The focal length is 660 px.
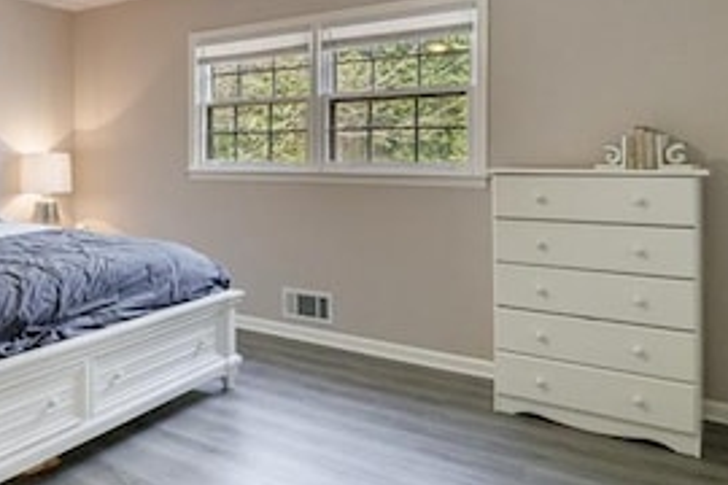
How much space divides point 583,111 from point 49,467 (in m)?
3.05

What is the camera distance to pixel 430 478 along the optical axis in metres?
2.78

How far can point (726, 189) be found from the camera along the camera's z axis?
3.52 m

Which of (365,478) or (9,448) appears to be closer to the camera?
(9,448)

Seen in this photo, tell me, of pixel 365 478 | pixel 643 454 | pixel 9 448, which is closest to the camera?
pixel 9 448

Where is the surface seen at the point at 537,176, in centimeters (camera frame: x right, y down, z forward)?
(75, -33, 337)

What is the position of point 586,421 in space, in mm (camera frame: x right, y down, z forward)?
(903, 764, 3395)

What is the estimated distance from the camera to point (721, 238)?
3.55 m

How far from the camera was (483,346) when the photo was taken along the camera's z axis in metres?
4.02

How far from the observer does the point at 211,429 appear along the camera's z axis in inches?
118

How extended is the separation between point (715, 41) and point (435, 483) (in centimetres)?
237

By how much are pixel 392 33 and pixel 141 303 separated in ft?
7.47

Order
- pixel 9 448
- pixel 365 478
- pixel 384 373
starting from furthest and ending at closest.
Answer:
pixel 384 373, pixel 365 478, pixel 9 448

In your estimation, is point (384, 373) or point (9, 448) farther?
point (384, 373)

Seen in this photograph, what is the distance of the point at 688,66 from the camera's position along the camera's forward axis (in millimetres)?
3505

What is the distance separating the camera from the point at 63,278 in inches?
96.7

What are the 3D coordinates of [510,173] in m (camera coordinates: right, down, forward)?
(0.64, -0.35, 3.38)

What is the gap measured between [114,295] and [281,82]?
2.23m

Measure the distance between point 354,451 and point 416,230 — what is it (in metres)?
1.55

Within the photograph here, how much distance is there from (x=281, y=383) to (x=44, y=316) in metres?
1.55

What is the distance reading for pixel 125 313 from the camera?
2.74 metres

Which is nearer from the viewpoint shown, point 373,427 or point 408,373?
point 373,427

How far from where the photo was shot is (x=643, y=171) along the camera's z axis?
3219 mm
